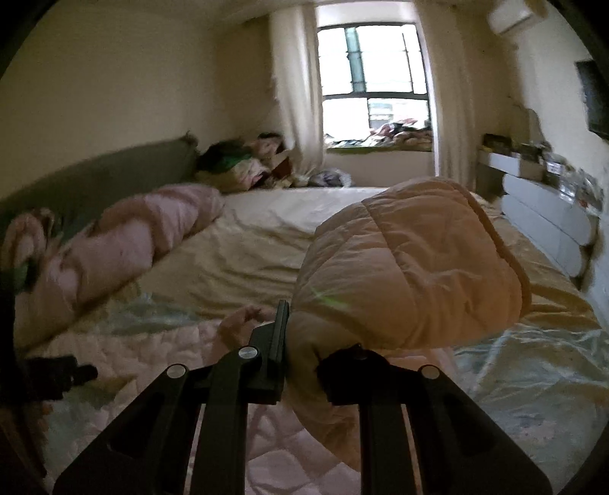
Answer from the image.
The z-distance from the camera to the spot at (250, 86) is 2237 millimeters.
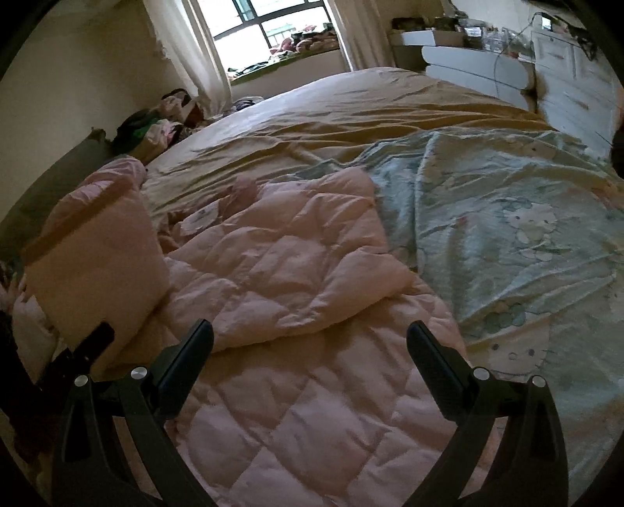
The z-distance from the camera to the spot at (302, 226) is 247 millimeters.
